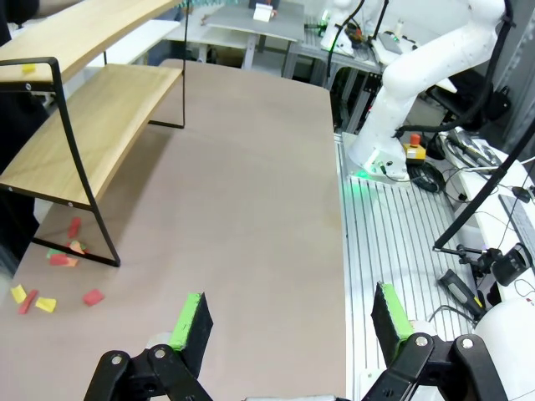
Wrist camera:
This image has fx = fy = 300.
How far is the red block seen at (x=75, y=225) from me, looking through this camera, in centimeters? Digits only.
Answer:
49.1
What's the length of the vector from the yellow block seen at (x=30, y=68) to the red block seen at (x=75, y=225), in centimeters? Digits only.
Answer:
35.4
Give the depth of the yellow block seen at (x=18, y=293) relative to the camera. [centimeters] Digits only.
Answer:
37.5
